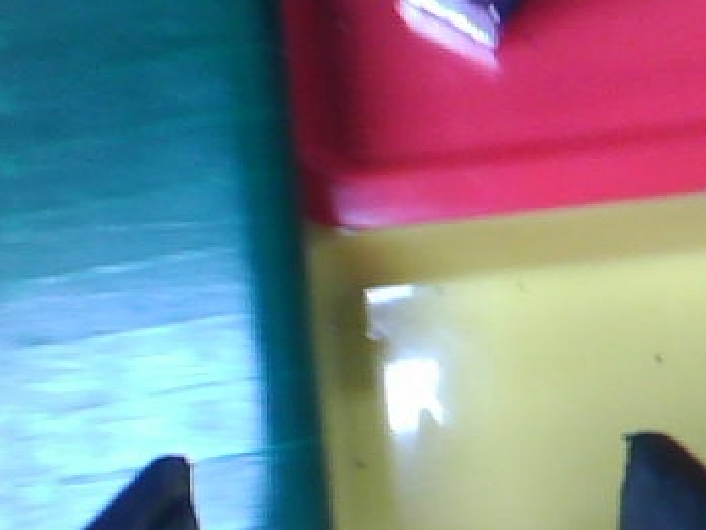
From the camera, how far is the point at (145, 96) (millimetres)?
221
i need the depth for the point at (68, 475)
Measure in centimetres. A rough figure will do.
22
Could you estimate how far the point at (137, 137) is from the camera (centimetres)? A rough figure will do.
22
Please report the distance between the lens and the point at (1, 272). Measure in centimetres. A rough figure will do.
22
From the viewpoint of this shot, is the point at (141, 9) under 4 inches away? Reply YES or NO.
NO
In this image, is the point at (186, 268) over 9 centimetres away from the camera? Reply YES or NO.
YES
